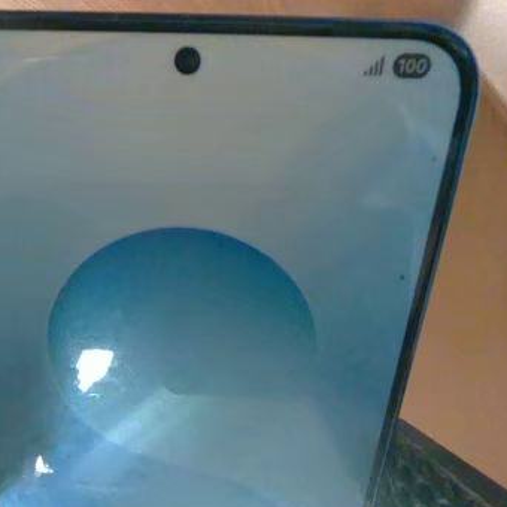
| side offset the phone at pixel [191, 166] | Right: 1 mm. |
